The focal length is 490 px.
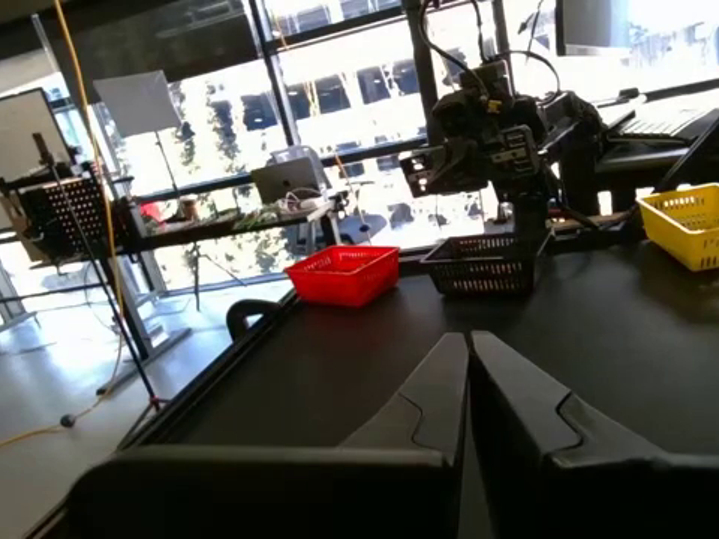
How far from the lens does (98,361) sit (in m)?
3.35

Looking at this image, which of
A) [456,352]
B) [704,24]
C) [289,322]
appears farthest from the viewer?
[704,24]

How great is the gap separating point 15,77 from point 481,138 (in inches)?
150.96

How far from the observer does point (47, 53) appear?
3.34 metres

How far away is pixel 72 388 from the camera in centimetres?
303.3

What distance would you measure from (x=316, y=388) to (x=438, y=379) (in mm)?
449

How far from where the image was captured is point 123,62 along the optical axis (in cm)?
332.2

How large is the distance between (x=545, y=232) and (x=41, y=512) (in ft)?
7.22

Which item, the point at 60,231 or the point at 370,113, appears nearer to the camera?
the point at 60,231

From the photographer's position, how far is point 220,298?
376.1cm

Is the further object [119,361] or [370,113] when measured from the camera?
[119,361]

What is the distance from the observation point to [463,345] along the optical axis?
0.315 ft

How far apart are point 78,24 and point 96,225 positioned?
5.918ft

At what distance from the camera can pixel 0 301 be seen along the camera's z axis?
3975 mm

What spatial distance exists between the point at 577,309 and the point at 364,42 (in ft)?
8.68

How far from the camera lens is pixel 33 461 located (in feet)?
7.73

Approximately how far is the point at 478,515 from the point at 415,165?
0.49 m

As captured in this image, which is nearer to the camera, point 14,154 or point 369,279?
point 369,279

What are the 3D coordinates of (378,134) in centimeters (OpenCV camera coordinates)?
(12.0, -81.4, 292.3)

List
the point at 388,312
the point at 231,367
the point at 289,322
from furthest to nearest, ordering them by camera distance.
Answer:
1. the point at 289,322
2. the point at 388,312
3. the point at 231,367

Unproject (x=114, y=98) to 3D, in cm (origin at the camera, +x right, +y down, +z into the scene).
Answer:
(-159.7, -112.8, 335.7)

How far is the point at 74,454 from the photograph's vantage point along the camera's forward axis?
2.33 meters

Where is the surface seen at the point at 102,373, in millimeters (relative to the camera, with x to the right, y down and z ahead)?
(-1568, 642, 3134)
